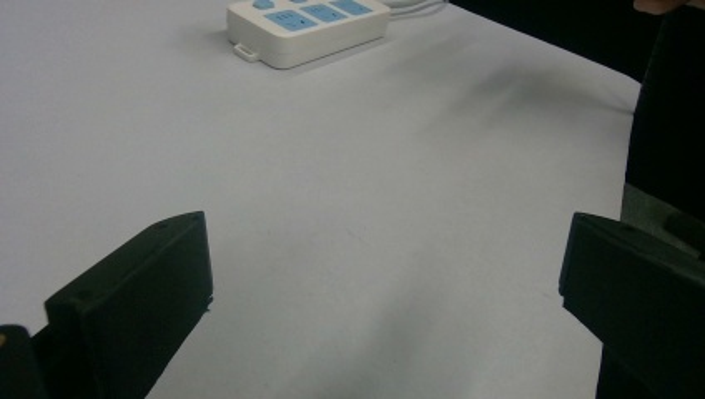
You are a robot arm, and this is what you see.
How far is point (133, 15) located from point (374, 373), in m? ~0.340 m
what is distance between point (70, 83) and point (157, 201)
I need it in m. ~0.121 m
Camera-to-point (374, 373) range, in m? ~0.148 m
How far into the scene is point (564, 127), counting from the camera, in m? ~0.333 m
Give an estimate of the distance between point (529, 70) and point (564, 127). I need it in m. ~0.110 m
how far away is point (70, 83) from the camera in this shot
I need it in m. ~0.229 m
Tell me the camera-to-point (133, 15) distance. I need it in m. ~0.306 m
